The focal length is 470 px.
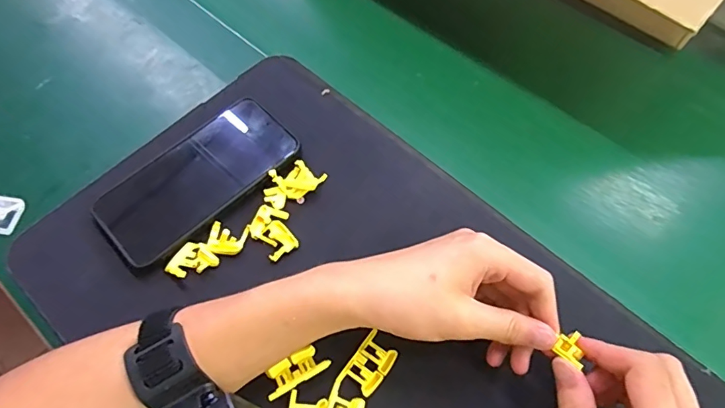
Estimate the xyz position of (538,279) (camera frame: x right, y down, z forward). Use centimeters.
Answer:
(10.9, 4.7, 29.3)

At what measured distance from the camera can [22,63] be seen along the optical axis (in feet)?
1.55

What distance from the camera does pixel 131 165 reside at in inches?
16.12

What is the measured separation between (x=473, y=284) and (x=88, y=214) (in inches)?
12.03

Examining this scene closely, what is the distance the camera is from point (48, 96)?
45.8 cm

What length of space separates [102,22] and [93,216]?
0.813ft

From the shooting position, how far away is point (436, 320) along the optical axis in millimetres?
282

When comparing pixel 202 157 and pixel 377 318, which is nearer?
pixel 377 318

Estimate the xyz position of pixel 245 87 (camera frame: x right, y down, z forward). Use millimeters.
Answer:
(-111, -111, 449)

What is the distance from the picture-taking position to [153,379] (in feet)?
0.88

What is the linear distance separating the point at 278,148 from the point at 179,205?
9.3 centimetres

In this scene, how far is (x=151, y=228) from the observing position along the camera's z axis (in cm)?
37.3

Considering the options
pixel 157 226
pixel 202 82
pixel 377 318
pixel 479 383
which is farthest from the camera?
pixel 202 82

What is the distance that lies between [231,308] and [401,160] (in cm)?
20.1

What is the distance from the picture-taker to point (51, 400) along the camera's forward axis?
0.865ft

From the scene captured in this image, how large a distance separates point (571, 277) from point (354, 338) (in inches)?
6.94

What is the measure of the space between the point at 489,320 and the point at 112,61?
435 millimetres

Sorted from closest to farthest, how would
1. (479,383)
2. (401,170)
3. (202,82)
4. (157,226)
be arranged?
(479,383)
(157,226)
(401,170)
(202,82)

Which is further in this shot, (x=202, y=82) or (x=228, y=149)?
(x=202, y=82)

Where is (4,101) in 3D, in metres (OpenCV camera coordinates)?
(-0.341, -0.097, 0.451)

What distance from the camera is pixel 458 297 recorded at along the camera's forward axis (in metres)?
0.28

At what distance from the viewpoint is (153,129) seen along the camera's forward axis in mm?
432
